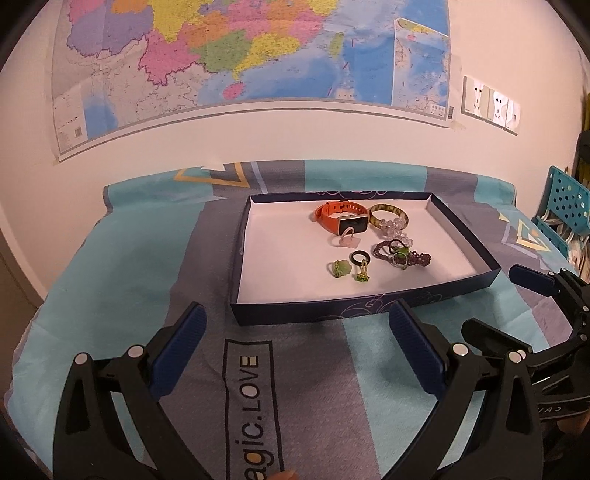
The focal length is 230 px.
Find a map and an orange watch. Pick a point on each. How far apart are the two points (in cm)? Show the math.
Map: at (355, 59), depth: about 28.5 cm
Orange watch: at (357, 220), depth: about 27.5 cm
Gap across the image: about 28.1 cm
Depth gap = 28.5 - 27.5 = 1.0 cm
Total distance = sqrt(gap across the image^2 + depth gap^2) = sqrt(28.1^2 + 1.0^2) = 28.1 cm
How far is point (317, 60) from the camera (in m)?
0.287
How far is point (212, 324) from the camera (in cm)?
18.2
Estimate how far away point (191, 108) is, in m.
0.316
